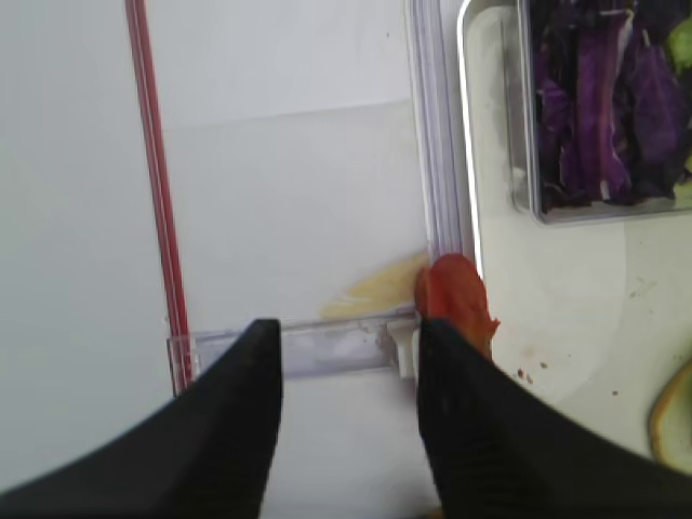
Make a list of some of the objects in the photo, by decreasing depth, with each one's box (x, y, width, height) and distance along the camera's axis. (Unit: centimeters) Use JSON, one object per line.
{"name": "purple cabbage", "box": [538, 80, 36, 99], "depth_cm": 29.8}
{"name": "purple cabbage", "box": [627, 44, 63, 120], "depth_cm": 29.3}
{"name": "red vegetable piece", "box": [415, 254, 85, 105], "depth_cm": 29.1}
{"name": "clear plastic container", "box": [500, 0, 192, 224], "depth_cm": 28.9}
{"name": "purple cabbage", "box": [576, 13, 57, 187], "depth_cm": 28.4}

